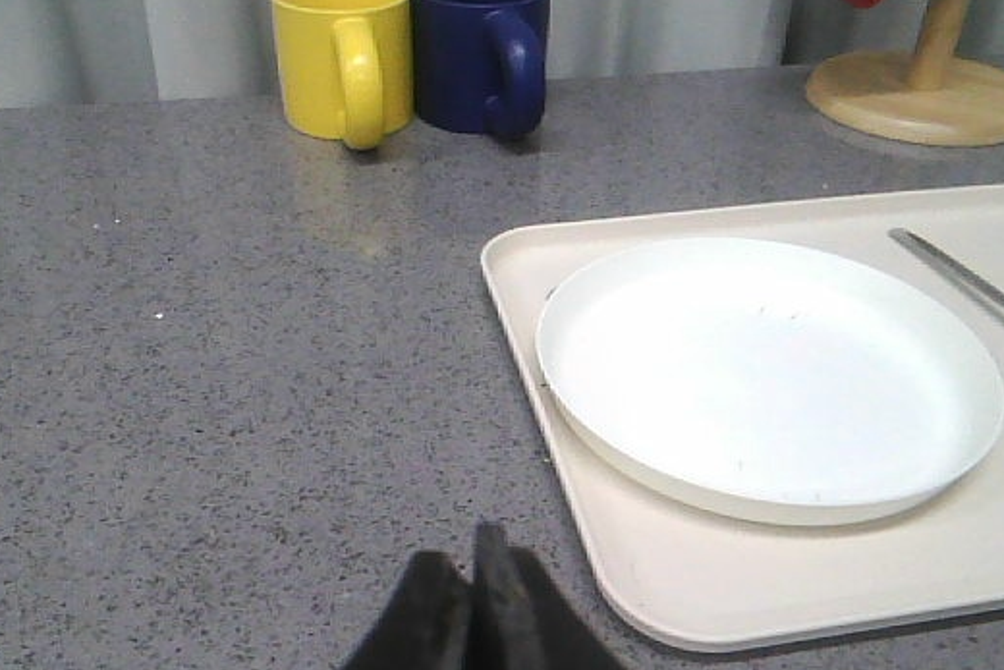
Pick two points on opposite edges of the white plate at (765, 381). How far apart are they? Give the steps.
True size ≈ 18.1 cm
Edge pixels: (538, 330), (996, 432)
Size in pixels = √((996 - 538)² + (432 - 330)²) = 469 px
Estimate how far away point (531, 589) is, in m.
0.106
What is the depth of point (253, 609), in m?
0.311
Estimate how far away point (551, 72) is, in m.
0.700
